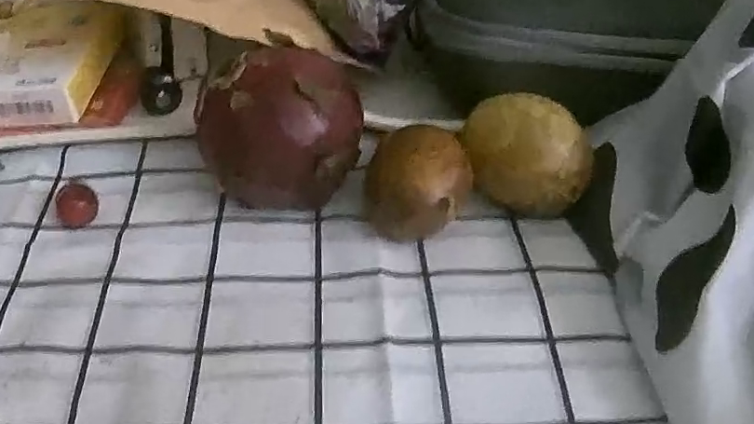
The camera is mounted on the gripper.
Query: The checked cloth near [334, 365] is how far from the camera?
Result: around 261 mm
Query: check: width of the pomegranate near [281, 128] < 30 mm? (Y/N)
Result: N
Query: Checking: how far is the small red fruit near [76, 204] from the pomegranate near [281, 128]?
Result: around 108 mm
